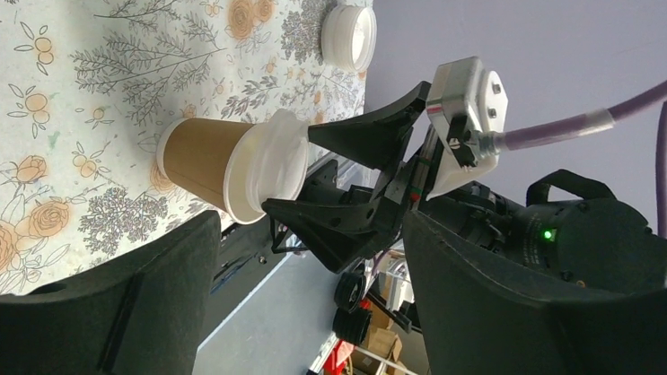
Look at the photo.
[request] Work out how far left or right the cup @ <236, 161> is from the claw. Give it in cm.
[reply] left 6.0
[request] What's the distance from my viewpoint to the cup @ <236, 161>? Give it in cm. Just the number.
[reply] 29.0
